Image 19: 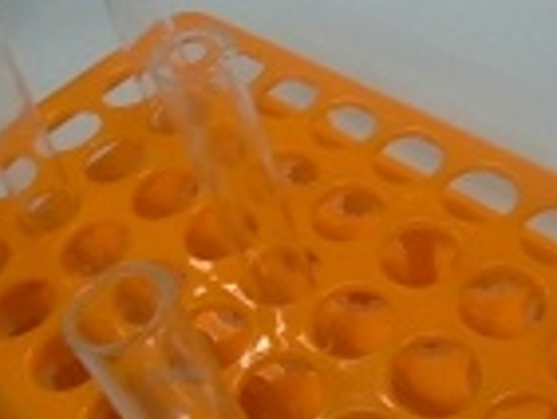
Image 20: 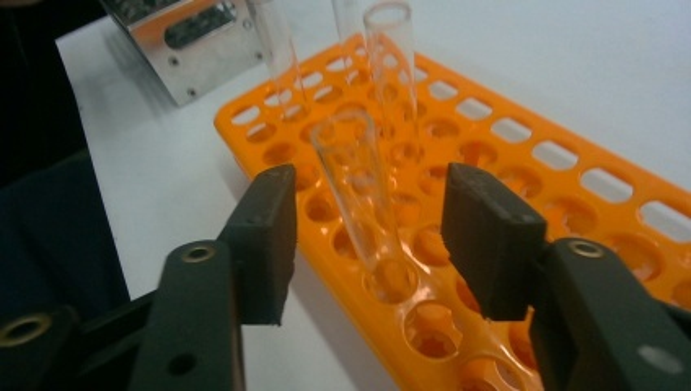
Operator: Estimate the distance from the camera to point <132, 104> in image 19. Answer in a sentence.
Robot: It's 0.254 metres away.
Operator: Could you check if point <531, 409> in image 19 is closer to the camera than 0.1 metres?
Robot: No.
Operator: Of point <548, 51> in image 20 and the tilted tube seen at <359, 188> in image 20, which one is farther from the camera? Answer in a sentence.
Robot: It would be point <548, 51> in image 20.
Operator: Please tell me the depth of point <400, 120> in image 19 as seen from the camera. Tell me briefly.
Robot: Roughly 0.226 metres from the viewpoint.
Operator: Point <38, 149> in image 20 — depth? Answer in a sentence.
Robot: It's about 1.201 metres away.
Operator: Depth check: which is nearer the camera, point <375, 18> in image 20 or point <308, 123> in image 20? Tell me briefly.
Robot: Should be point <375, 18> in image 20.
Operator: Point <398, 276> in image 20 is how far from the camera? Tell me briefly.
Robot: Depth: 0.128 metres.
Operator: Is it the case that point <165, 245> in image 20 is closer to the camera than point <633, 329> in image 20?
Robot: No.
